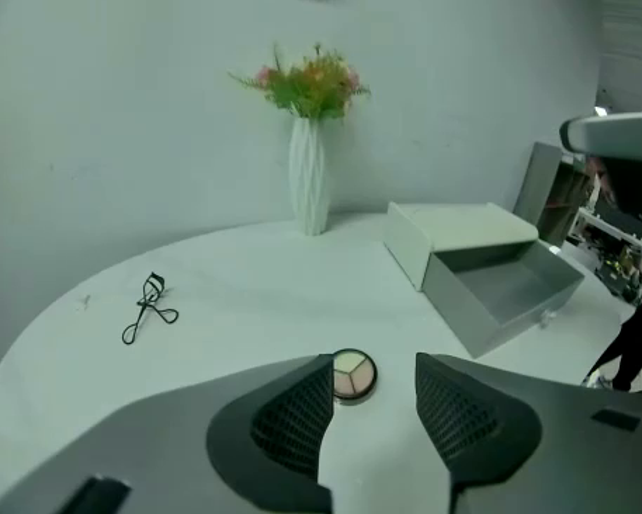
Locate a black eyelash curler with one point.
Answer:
[146, 304]

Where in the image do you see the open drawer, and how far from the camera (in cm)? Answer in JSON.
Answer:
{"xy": [483, 311], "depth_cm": 15.5}

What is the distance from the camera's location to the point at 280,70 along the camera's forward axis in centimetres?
25.5

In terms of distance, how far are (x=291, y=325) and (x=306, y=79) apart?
13.23 inches

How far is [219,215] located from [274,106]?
0.806 feet

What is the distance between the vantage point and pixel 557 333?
168mm

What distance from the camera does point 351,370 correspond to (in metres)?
0.183

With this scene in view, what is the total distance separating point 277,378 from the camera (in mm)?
86

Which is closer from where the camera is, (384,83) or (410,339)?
(410,339)

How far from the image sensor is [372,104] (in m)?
0.392

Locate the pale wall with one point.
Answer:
(134, 58)

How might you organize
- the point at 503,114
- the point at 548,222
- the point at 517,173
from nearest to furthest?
the point at 503,114
the point at 517,173
the point at 548,222

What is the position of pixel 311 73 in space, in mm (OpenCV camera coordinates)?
(-28, -266, 256)

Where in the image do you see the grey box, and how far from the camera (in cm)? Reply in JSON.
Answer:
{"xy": [462, 229], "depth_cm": 27.0}

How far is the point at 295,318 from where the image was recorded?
25.4 cm

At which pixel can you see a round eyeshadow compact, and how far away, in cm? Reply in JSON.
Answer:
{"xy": [353, 375], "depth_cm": 17.8}

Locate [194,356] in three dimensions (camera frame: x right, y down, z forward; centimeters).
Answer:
(-14.2, 10.7, 21.7)

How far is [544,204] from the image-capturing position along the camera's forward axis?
1.872 feet

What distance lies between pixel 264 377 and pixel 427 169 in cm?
60.6

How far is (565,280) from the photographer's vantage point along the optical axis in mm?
197

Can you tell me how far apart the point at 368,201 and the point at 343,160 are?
0.415 feet

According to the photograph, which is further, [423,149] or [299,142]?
[423,149]
